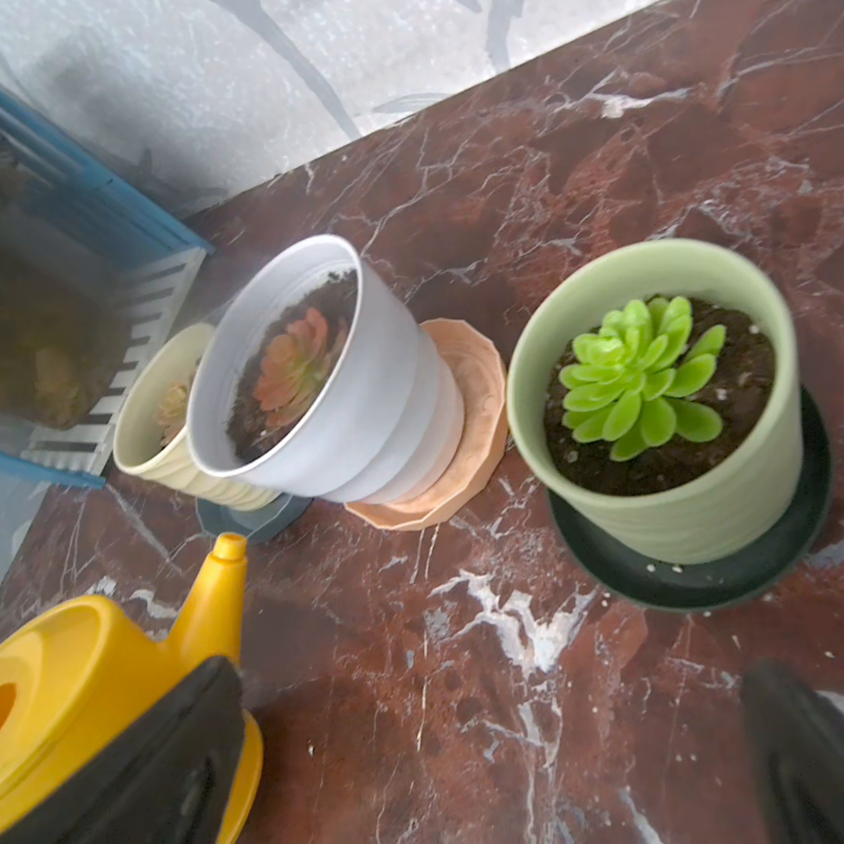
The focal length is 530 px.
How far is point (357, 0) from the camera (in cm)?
50.7
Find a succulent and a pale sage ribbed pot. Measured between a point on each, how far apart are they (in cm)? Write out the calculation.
Succulent: at (628, 382), depth ≈ 19.5 cm
Pale sage ribbed pot: at (696, 522), depth ≈ 18.1 cm
Offset across the image ≈ 4.9 cm
Depth offset = 19.5 - 18.1 = 1.4 cm
Distance = √(offset across the image² + depth offset²) = √(4.9² + 1.4²) = 5.1 cm
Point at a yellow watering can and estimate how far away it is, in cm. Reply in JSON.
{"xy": [80, 692], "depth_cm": 21.1}
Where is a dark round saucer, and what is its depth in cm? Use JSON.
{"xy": [712, 584], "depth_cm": 23.1}
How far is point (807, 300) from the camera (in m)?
0.266
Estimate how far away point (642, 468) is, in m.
0.195
